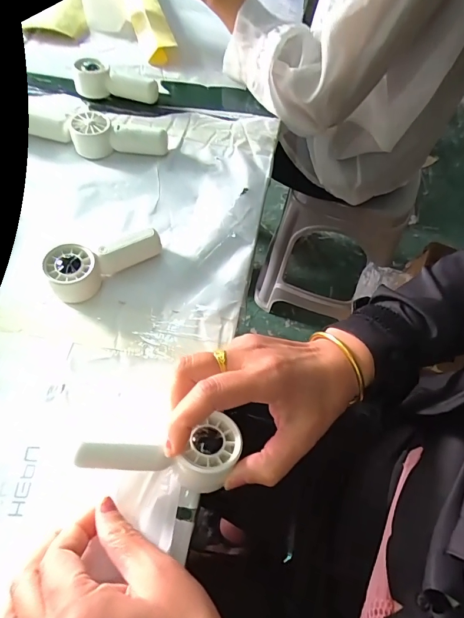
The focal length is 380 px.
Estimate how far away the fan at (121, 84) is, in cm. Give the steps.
Opposite edges: (73, 77), (157, 84)
Actual span ~ 11.4 cm
Span in the image = sqrt((157 - 73)**2 + (84 - 77)**2) = 84 px
Depth = focal length * actual span / span in the image = 380 * 11.4 / 84 = 51.6 cm
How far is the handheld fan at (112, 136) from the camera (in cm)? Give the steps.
Opposite edges: (70, 138), (166, 131)
Actual span ~ 11.5 cm
Span in the image = sqrt((166 - 70)**2 + (138 - 131)**2) = 96 px
Depth = focal length * actual span / span in the image = 380 * 11.5 / 96 = 45.5 cm
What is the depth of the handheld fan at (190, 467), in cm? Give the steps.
Opposite edges: (76, 466), (239, 429)
Actual span ~ 11.2 cm
Span in the image = sqrt((239 - 76)**2 + (466 - 429)**2) = 167 px
Depth = focal length * actual span / span in the image = 380 * 11.2 / 167 = 25.5 cm
